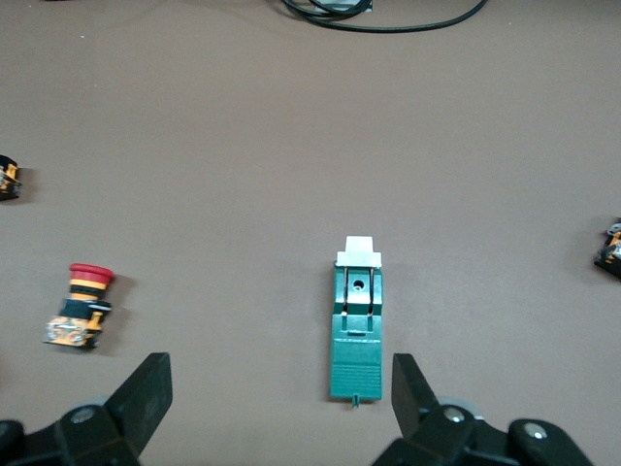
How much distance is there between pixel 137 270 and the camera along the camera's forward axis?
14.95 inches

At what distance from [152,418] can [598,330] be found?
1.260 feet

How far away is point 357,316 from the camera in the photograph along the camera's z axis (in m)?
0.33

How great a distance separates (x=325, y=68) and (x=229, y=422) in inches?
16.01

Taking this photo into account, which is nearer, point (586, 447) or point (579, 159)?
point (586, 447)

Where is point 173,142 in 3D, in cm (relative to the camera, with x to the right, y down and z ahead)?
(-16.2, -11.0, 43.4)

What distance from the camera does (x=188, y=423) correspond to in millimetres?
328

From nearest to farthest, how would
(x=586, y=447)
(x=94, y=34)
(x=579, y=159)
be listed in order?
(x=586, y=447) < (x=579, y=159) < (x=94, y=34)

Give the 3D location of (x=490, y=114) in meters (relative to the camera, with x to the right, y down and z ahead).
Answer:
(0.206, -0.143, 0.434)

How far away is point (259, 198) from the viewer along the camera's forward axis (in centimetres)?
40.5

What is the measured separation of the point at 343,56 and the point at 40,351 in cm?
46.3

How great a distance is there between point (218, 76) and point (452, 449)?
1.568 feet

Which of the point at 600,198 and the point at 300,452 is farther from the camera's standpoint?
the point at 600,198

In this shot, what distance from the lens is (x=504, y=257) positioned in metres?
0.37

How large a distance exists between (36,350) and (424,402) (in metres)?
0.39

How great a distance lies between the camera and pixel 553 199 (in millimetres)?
393

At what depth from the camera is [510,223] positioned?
38.5 centimetres

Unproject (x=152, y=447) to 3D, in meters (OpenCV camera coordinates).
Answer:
(-0.139, 0.181, 0.322)

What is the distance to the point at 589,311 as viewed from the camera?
13.79 inches

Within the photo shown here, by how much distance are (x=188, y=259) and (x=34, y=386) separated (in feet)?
0.58

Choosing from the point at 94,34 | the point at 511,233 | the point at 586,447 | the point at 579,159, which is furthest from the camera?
the point at 94,34

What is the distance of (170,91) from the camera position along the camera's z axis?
0.46 metres
